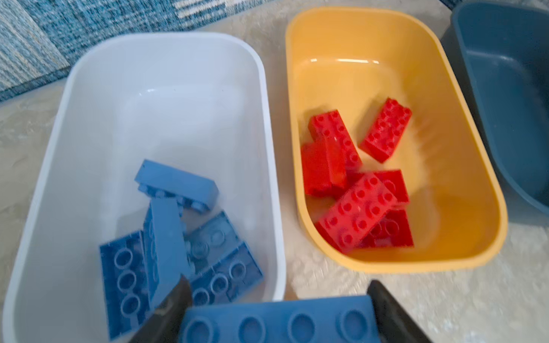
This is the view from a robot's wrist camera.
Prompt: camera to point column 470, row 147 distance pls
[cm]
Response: about 22 centimetres

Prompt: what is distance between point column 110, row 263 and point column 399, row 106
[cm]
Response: about 30 centimetres

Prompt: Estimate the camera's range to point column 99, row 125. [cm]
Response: about 23 centimetres

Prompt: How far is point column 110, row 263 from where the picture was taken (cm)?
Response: about 20 centimetres

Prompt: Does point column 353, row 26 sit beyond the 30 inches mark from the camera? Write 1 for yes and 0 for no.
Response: 0

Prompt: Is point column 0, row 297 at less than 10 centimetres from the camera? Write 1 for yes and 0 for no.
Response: 0

